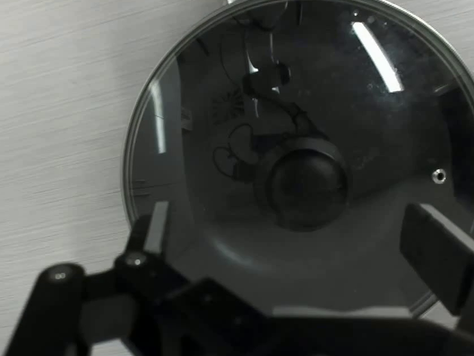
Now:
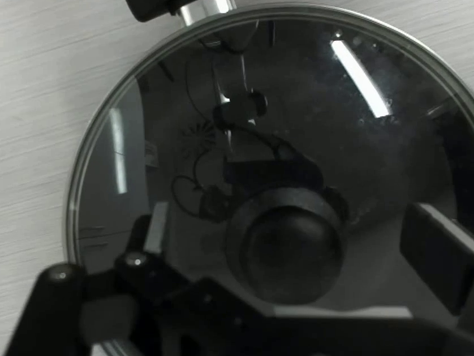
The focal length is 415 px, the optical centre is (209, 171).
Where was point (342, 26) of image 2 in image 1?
[359, 6]
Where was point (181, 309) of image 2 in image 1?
on the gripper
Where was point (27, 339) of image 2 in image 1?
on the gripper
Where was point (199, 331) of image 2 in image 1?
on the gripper
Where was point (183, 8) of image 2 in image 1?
out of view
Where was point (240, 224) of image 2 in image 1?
[268, 162]
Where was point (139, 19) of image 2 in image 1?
out of view
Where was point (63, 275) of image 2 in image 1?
on the gripper
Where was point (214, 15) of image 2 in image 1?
out of view
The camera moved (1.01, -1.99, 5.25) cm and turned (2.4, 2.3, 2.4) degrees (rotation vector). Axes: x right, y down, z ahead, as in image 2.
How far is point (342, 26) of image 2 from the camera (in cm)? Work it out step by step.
Same point in image 1: (359, 6)
Lens distortion: small
Without the rotation = (359, 6) rotated by (-2.4, -2.3, -2.4) degrees = (332, 22)
Shift in x = 332 - 342 = -10 px
Pixels from centre = 332 - 209 = 123 px
Depth = (focal length * move right - pixels from centre * move ahead) / shift = (415 * 1.01 - 123 * 5.25) / (-10) = (419.15 - 645.75) / (-10) = -226.6 / (-10) = 22.7 cm
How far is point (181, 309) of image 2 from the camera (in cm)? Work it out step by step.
Same point in image 1: it moves with the camera, so can't triangulate
Estimated depth: about 9.1 cm
